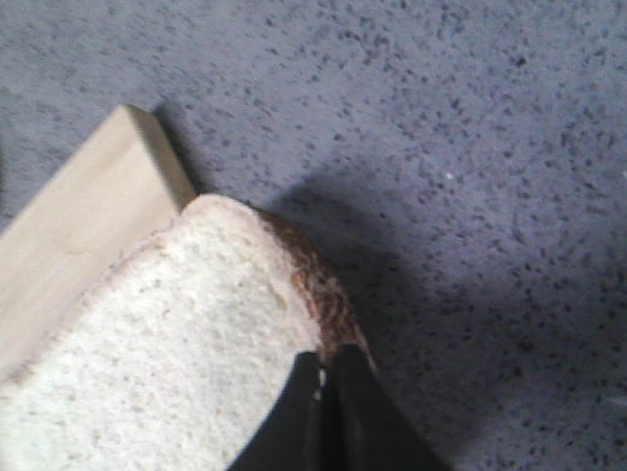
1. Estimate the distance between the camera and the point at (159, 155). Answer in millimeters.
216 millimetres
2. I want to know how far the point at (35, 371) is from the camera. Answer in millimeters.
202 millimetres
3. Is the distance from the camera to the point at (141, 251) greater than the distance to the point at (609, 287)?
Yes
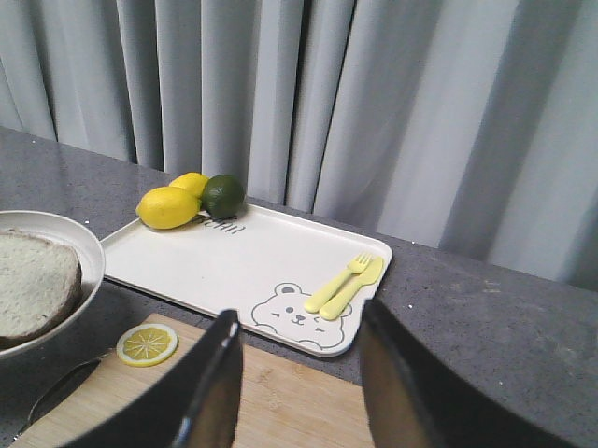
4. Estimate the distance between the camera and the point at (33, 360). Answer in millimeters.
460 millimetres
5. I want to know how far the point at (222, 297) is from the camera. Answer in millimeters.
572 millimetres
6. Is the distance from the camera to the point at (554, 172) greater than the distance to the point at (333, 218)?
No
